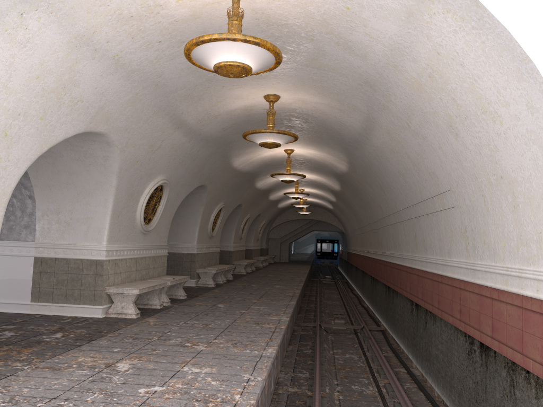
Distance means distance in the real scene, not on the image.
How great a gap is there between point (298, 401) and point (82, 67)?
553cm

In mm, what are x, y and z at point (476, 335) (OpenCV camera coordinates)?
(2504, 1617, 5746)

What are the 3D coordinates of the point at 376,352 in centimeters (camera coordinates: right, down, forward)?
(229, 324, 1024)

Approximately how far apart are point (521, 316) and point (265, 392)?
264 cm

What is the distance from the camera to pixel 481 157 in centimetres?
498

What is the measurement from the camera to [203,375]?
4.79m

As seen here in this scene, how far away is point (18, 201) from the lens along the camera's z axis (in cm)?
823

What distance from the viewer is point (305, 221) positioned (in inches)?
1306

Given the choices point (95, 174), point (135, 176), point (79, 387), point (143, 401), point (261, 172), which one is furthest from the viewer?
point (261, 172)

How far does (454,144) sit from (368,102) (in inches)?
73.9

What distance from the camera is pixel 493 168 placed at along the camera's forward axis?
15.7 ft

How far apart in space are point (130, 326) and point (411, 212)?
5608 mm

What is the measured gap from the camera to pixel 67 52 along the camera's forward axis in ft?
16.3

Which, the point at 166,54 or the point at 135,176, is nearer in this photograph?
the point at 166,54

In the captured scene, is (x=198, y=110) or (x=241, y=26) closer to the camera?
(x=241, y=26)

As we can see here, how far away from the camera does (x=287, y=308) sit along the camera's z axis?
32.5 ft

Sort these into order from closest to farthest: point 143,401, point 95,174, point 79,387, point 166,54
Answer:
point 143,401, point 79,387, point 166,54, point 95,174

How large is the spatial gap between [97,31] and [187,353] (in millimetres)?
3808

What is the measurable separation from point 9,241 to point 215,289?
619cm

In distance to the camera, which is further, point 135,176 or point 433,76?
point 135,176

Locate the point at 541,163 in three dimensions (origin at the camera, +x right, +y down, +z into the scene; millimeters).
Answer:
(2199, -326, 3827)

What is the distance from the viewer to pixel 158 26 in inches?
213

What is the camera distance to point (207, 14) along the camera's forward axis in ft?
17.8
